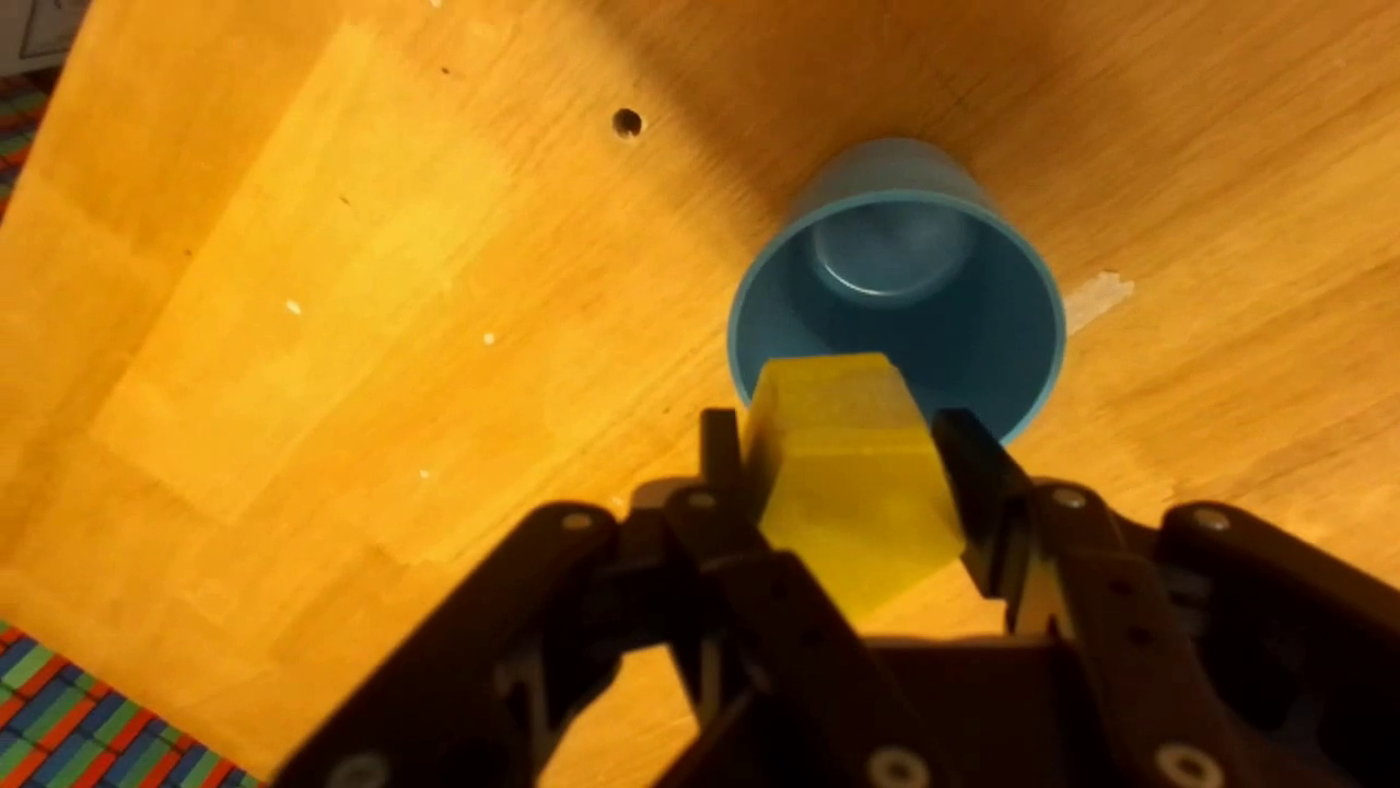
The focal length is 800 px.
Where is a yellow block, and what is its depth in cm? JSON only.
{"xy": [843, 466], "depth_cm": 13.4}
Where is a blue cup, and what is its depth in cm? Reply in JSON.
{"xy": [897, 275], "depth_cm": 25.4}
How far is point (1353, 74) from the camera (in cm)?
20.7
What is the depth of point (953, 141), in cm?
23.5
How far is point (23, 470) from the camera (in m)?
0.406
